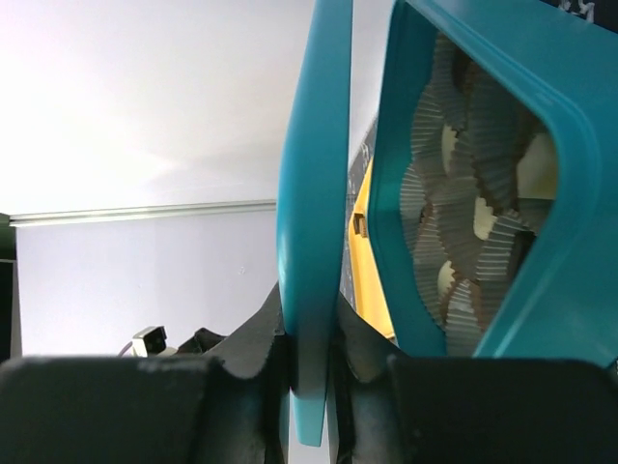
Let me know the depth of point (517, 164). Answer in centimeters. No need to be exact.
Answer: About 16 centimeters.
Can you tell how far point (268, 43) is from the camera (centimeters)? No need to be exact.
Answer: Roughly 39 centimeters.
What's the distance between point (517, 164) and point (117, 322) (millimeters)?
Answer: roughly 1171 millimeters
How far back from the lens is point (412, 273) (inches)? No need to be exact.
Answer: About 12 inches.
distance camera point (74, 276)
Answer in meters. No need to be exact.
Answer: Roughly 1.09 meters from the viewpoint.
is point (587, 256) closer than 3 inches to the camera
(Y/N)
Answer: N
